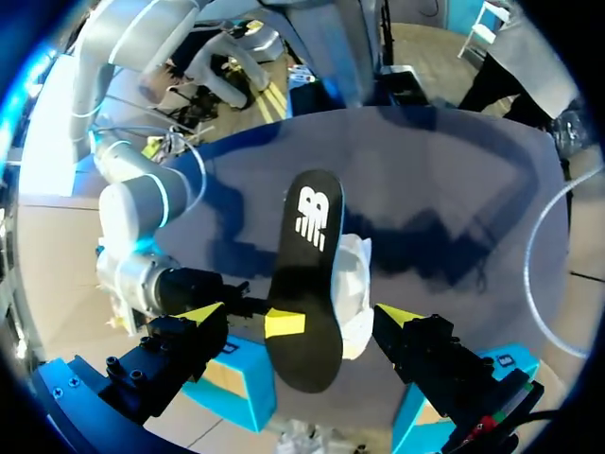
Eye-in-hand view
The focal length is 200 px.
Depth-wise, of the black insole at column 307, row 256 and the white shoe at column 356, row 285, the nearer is the black insole.
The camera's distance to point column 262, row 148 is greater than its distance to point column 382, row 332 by 43.6 centimeters.
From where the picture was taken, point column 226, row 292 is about 22.0 centimeters away.
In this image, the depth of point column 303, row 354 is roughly 19.0 centimeters.
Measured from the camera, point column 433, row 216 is 36.9 centimeters away.
